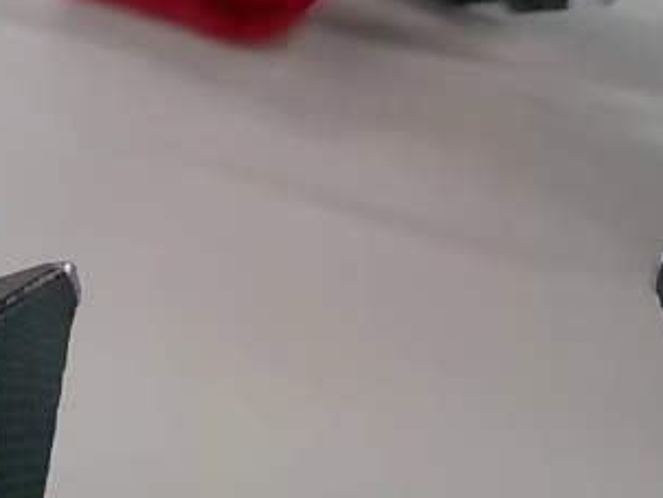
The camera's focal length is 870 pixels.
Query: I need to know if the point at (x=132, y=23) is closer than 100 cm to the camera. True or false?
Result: True
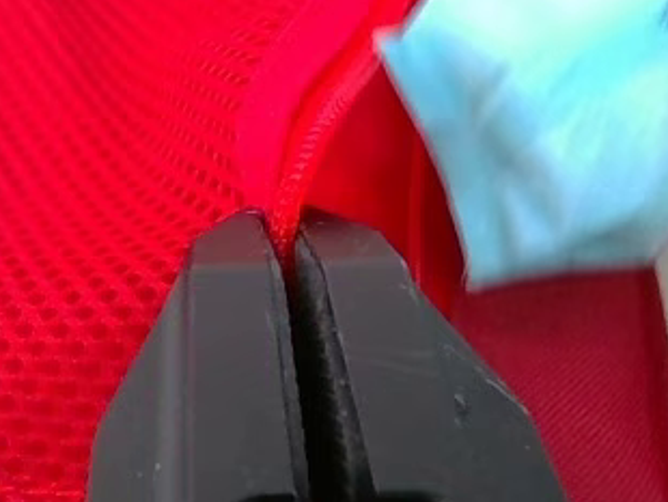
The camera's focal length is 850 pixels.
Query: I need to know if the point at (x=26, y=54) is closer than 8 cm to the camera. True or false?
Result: False
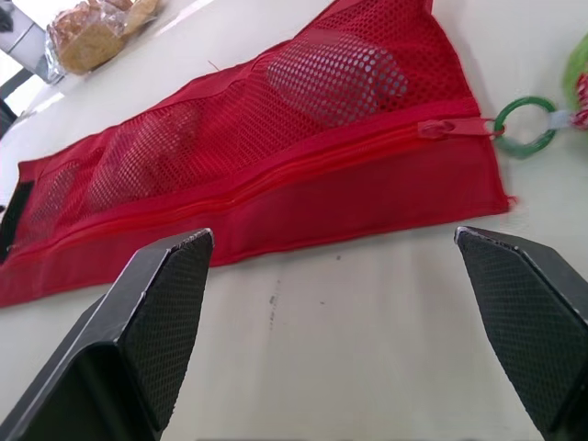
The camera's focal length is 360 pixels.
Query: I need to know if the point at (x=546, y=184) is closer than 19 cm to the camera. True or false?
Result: True
